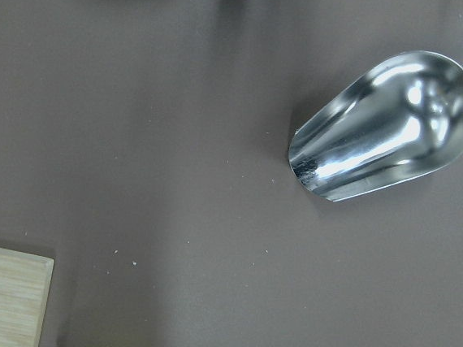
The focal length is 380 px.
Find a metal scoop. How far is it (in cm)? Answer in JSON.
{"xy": [391, 130], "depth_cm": 30.8}
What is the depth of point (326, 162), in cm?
31.8
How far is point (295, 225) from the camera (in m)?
0.33
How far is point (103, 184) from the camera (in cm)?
33.0
